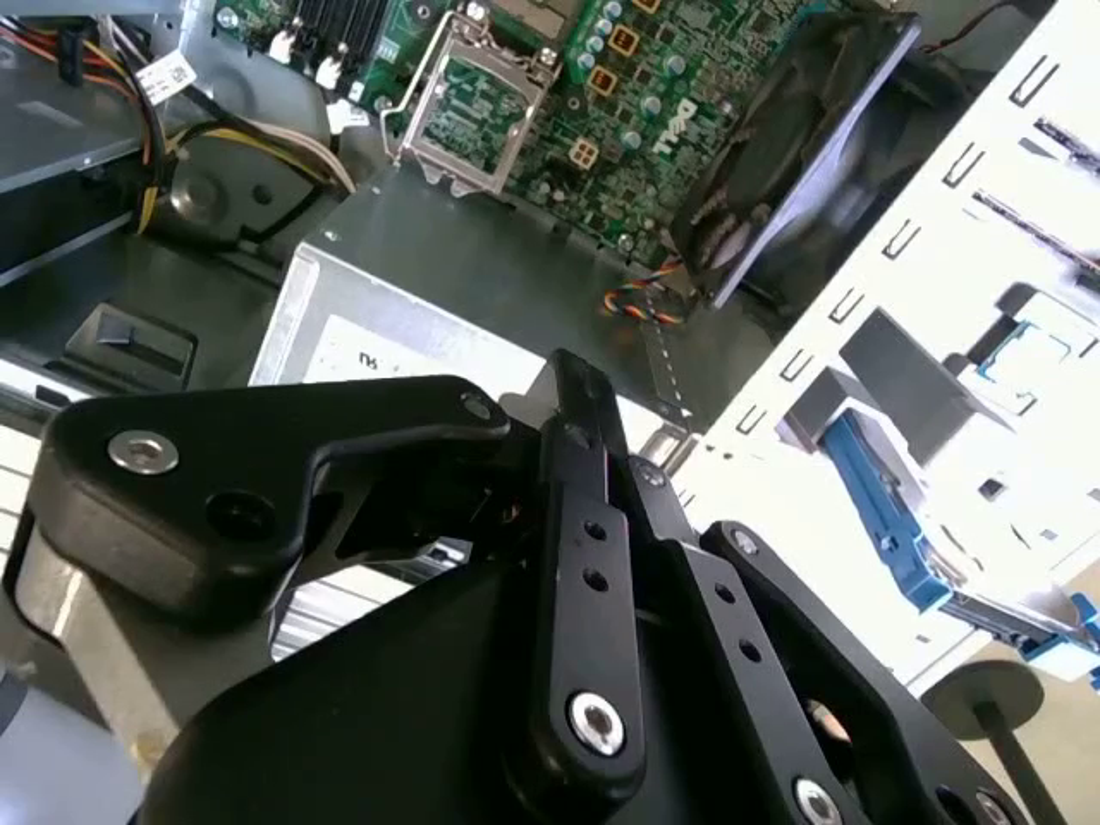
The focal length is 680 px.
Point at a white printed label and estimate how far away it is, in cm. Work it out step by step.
Location: (169, 76)
Edge pixels: (144, 89), (187, 64)
Apparent size = sqrt((187 - 144)**2 + (89 - 64)**2) = 50 px
True size ~ 2.1 cm
Distance = focal length * true size / apparent size = 680 * 2.1 / 50 = 28.6 cm
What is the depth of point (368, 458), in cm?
9.1
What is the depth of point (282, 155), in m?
0.326
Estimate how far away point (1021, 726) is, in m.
1.875
